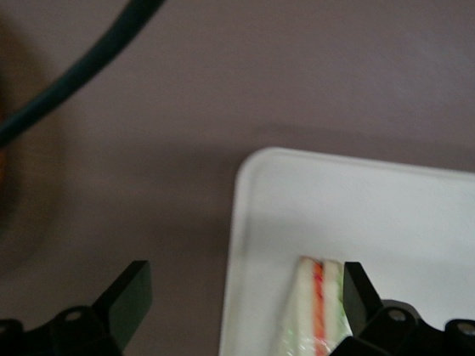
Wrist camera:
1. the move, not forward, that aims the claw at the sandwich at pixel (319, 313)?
Go 5.1 centimetres to the right and 9.6 centimetres down.
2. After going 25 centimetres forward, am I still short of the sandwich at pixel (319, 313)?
no
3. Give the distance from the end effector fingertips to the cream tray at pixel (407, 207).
Distance is 16.5 centimetres.
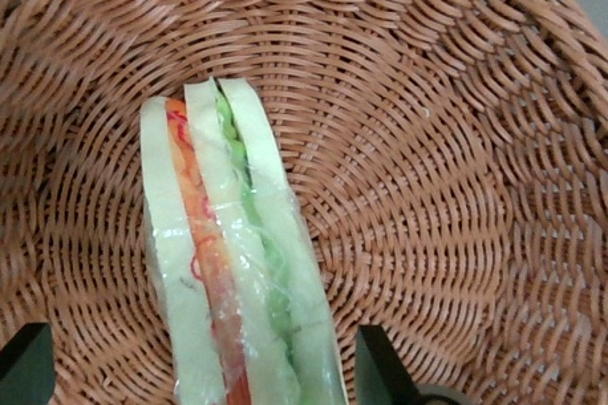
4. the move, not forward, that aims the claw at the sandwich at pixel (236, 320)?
Go 0.9 centimetres to the right and 0.9 centimetres up.
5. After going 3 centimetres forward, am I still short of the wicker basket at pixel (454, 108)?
yes
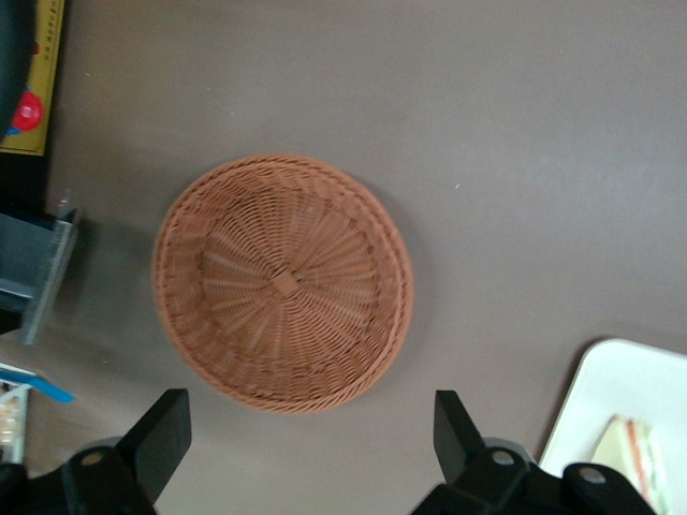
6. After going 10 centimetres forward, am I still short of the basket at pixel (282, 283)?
yes
